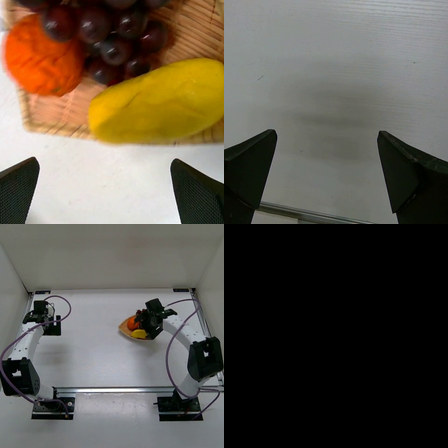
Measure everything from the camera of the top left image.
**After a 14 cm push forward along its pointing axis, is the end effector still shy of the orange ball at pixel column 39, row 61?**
no

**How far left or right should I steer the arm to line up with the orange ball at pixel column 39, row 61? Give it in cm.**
left by 4.9 cm

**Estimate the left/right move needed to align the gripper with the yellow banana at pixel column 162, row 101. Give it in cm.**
right by 3.8 cm

